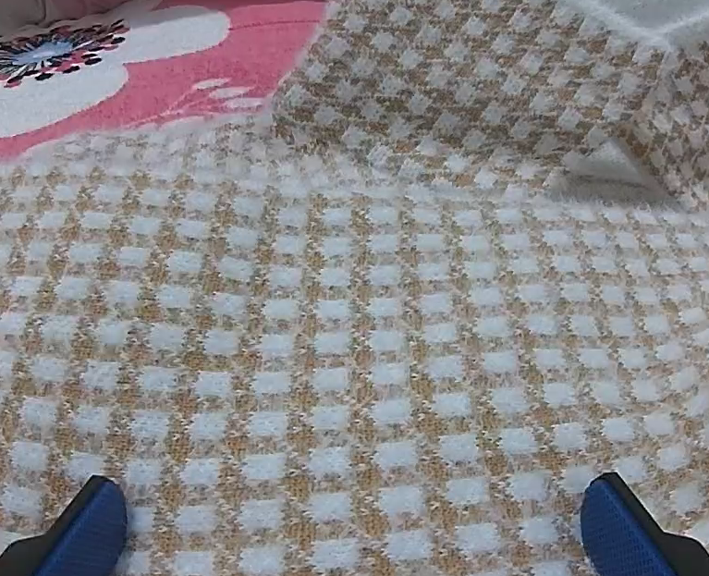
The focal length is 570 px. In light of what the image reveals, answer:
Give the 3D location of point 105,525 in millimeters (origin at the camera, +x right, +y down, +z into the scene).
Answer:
(-46, 43, 90)

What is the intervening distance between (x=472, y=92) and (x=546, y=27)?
1.62 inches

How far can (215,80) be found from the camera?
27.5 cm

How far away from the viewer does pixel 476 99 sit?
0.20m

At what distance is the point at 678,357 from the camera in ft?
0.45

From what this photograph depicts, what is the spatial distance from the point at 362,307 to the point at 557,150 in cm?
11.0

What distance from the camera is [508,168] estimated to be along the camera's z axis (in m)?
0.20

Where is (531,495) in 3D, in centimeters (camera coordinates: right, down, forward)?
(3.8, 4.3, 11.0)

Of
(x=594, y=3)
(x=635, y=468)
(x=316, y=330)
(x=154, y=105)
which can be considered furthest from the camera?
(x=154, y=105)

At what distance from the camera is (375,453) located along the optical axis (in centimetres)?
11.6

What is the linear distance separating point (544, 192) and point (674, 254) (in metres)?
0.05

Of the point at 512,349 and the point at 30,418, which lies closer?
the point at 30,418

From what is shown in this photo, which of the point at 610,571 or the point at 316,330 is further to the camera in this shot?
the point at 316,330

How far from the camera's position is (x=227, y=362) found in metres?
0.13

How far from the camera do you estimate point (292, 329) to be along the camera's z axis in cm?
13.8

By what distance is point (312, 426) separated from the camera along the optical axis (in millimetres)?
120

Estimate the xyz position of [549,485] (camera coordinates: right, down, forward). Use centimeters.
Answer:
(4.2, 4.2, 11.2)

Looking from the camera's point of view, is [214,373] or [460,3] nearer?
[214,373]

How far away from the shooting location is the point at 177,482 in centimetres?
10.6

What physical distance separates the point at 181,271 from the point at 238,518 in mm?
66

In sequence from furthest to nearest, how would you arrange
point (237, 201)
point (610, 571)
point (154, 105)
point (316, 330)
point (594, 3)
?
point (154, 105) → point (594, 3) → point (237, 201) → point (316, 330) → point (610, 571)

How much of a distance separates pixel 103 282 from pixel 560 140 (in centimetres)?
16.4

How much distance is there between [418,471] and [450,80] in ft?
0.47
